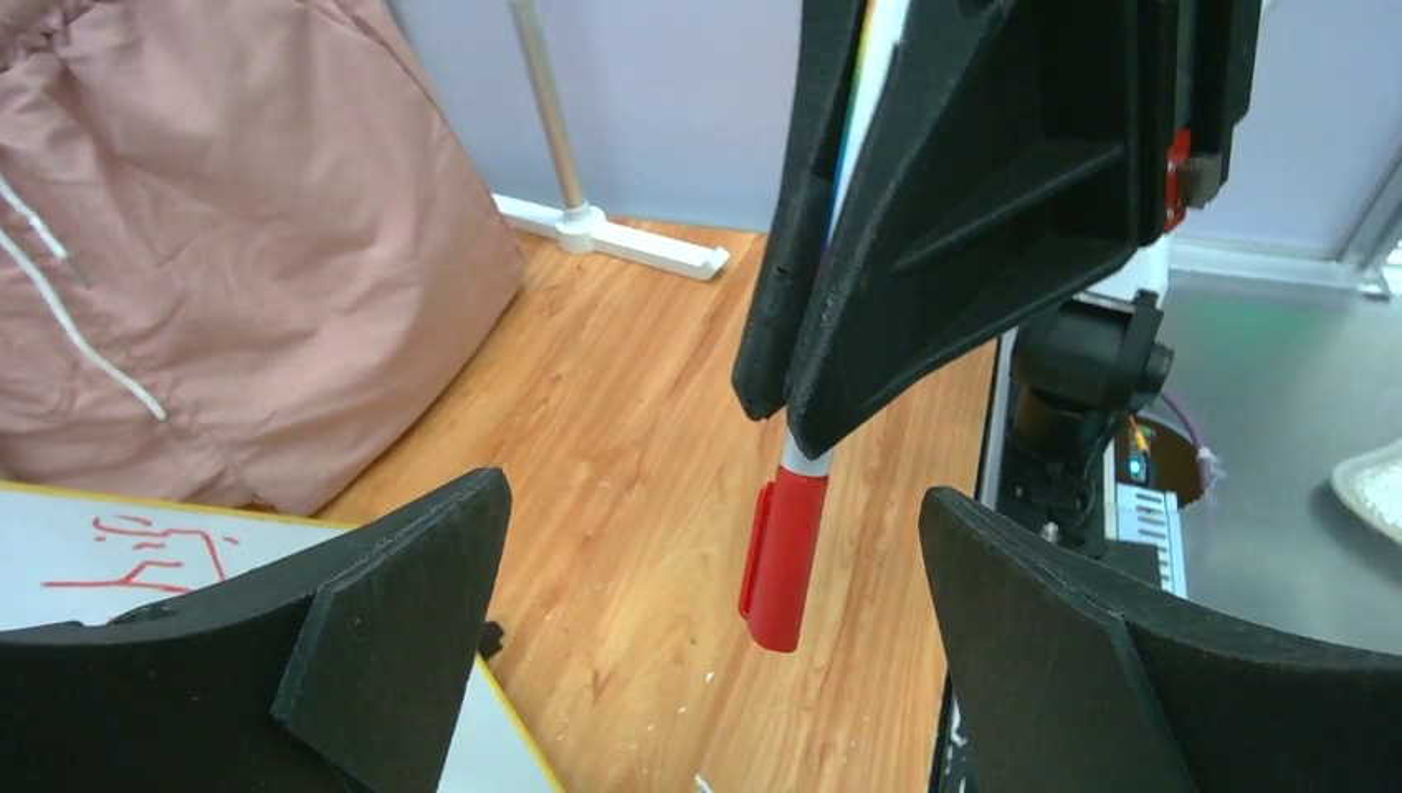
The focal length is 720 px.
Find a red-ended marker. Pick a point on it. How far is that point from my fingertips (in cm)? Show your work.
Where the fingertips would meet: pixel (710, 492), depth ≈ 14.9 cm
Red-ended marker: pixel (791, 496), depth ≈ 14.6 cm
Ahead = object depth - fingertip depth = 14.6 - 14.9 = -0.3 cm
Right of the fingertips ≈ 1.6 cm
Down from the fingertips ≈ 0.0 cm
Straight-line distance = √(ahead² + right² + down²) = √((-0.3)² + 1.6² + 0.0²) = 1.6 cm
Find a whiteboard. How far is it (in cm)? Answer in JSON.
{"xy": [104, 554], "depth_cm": 33.8}
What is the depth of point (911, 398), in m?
0.59
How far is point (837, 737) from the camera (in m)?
0.41
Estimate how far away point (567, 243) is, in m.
0.79
